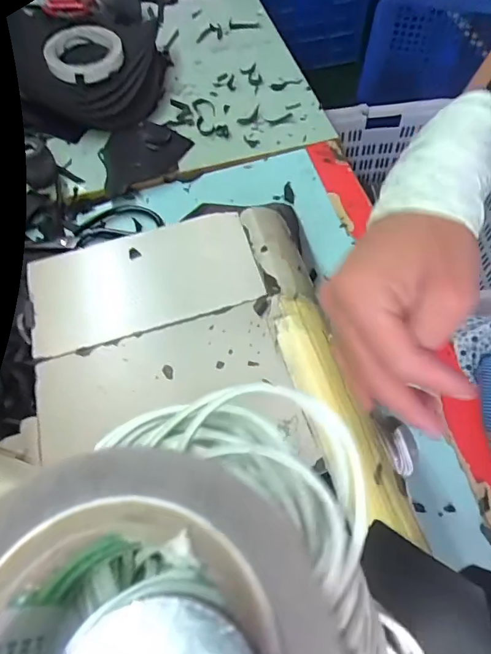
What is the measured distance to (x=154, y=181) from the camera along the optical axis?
23.09 inches

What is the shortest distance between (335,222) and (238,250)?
0.715 ft

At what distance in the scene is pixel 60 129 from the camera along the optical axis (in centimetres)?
61.9

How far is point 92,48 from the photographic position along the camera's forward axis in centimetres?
63.3

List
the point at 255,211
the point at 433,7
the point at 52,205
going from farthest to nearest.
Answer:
the point at 433,7 → the point at 52,205 → the point at 255,211

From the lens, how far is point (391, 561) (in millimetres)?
252

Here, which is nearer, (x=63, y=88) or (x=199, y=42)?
(x=63, y=88)

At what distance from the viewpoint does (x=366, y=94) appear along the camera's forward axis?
1.835 m

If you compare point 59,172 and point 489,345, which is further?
point 59,172

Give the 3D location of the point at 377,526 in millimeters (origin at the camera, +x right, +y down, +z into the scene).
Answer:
(77, 116, 263)

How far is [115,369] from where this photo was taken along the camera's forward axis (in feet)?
1.050

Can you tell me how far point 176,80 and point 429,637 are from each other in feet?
2.384

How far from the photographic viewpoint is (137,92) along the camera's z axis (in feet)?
2.075

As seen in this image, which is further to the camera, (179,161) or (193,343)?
(179,161)

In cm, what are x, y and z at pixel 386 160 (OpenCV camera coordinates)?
(42.2, -49.7, 135.4)

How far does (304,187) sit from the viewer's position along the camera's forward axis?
571 mm

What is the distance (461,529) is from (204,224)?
334 millimetres

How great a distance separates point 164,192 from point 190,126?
0.115 m

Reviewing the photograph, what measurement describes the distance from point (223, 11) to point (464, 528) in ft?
2.589

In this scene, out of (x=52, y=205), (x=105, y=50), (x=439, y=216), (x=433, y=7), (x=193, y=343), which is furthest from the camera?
(x=433, y=7)

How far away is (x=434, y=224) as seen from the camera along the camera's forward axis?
0.217 metres

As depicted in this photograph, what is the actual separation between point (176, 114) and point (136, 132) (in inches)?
2.47

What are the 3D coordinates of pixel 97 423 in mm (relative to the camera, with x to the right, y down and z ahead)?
(-99, 64, 304)
